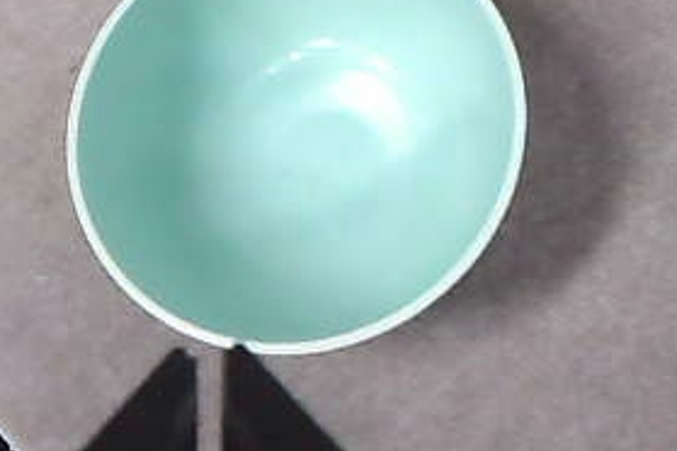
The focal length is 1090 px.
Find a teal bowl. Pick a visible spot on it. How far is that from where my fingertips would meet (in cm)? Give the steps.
Where the fingertips would meet: pixel (212, 382), depth ~ 12.3 cm
Teal bowl: pixel (294, 134), depth ~ 33.5 cm
Ahead = object depth - fingertip depth = 33.5 - 12.3 = 21.2 cm
Right of the fingertips ~ 2.7 cm
Down from the fingertips ~ -2.5 cm
Straight-line distance = sqrt(ahead**2 + right**2 + down**2) = sqrt(21.2**2 + 2.7**2 + (-2.5)**2) = 21.5 cm
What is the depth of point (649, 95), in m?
0.311
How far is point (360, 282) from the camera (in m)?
0.298
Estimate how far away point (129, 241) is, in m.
0.296
